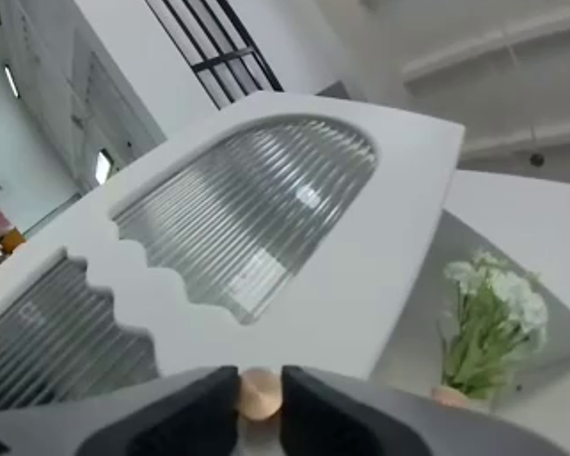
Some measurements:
How much distance lies between the door at pixel (245, 210) and pixel (86, 71), point to point? Measure in mm.
3037
Do you think pixel (254, 339) or the door at pixel (245, 210) is closer to the camera?
pixel (254, 339)
the depth at pixel (382, 34)? Measure in mm.
3556
How far off is pixel (453, 277) from whoever took this picture? Measure in mm.
322
Tell me if pixel (86, 71) is farther away than pixel (375, 43). Answer yes or no.
No.
Camera-to-pixel (464, 377) range? Measure in mm.
263
